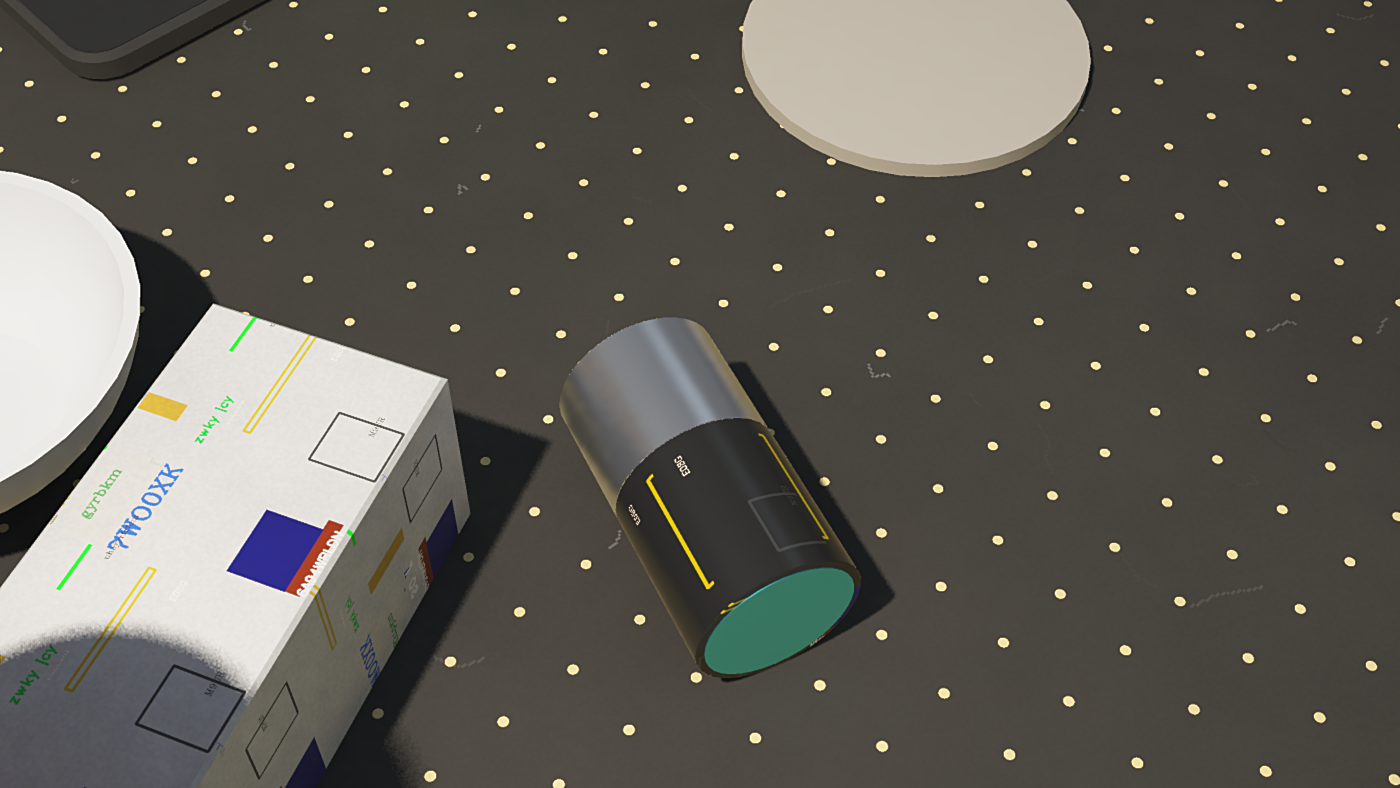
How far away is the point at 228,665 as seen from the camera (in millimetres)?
256

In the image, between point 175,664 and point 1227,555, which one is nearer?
point 175,664

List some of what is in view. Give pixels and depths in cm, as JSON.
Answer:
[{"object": "battery", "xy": [707, 498], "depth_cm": 29.1}]

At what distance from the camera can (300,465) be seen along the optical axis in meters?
0.279

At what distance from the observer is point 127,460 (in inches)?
11.00

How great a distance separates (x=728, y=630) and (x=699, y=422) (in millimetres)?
38

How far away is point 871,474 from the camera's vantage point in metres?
0.334

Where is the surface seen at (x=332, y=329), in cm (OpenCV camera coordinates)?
(-7.8, -1.4, 35.5)

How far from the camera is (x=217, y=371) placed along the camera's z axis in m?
0.291

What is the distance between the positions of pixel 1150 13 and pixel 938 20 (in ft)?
0.183

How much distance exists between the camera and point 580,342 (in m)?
0.354

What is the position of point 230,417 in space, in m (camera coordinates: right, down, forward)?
(-0.080, 0.004, 0.285)

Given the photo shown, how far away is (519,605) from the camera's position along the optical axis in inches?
12.37

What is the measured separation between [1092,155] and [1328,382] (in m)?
0.078

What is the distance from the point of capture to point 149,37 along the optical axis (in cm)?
40.0

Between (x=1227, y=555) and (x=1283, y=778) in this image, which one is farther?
(x=1227, y=555)

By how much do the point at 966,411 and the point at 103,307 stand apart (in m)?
0.177

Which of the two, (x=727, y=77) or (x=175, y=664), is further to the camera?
(x=727, y=77)
